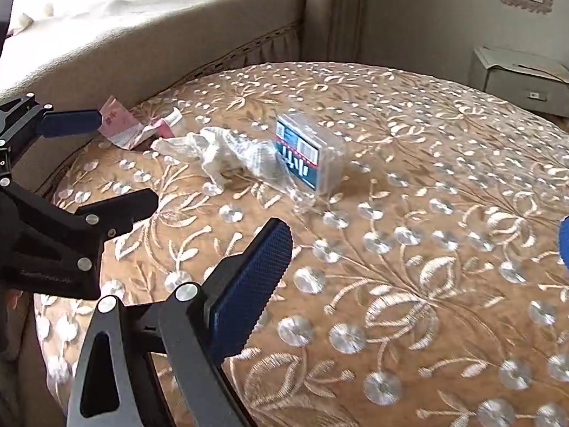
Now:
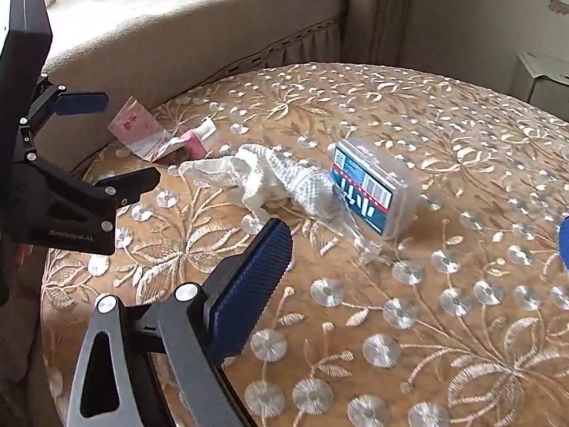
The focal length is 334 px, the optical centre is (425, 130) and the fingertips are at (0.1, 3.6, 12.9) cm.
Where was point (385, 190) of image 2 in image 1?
[313, 148]
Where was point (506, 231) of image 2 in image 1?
[430, 188]
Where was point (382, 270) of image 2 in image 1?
[314, 218]
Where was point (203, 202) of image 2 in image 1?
[172, 175]
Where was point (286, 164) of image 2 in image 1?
[240, 140]
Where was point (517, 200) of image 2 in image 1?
[443, 163]
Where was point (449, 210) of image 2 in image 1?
[378, 172]
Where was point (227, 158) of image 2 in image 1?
[190, 136]
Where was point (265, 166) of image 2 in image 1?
[221, 141]
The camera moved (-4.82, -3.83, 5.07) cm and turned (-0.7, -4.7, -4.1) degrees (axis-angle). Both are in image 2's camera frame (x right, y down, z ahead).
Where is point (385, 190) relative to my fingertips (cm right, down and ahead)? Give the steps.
Same point in image 1: (313, 148)
Lens distortion: small
With the camera's turn undone = (313, 148) rotated by (0.7, 4.7, 4.1) degrees = (342, 137)
Parallax in y = 137 − 190 = -53 px
Pixels from centre = 137 − 130 = 7 px
Depth = (focal length × move down − pixels from centre × move ahead) ÷ parallax = (334 × (-3.83) − 7 × 5.07) ÷ (-53) = (-1279.22 − 35.49) ÷ (-53) = -1314.71 ÷ (-53) = 24.8 cm
Right of the camera = (x − centre x) × depth ÷ focal length = (385 − 425) × 24.8 ÷ 334 = -3.0 cm
Down from the camera = (y − centre y) × depth ÷ focal length = (190 − 130) × 24.8 ÷ 334 = 4.5 cm
Offset = (right, down, depth) − fingertips = (-3.0, 4.5, 24.8) − (0.1, 3.6, 12.9) = (-3.1, 0.9, 11.9) cm
Between the fingers? no
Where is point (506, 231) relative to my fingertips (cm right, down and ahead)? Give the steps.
Same point in image 1: (430, 188)
Lens distortion: too large to triangulate
Depth ≈ 30.4 cm
Right of the camera ≈ 7.8 cm
Down from the camera ≈ 9.8 cm
Offset = (right, down, depth) − fingertips = (7.8, 9.8, 30.4) − (0.1, 3.6, 12.9) = (7.7, 6.2, 17.5) cm
Between the fingers? no
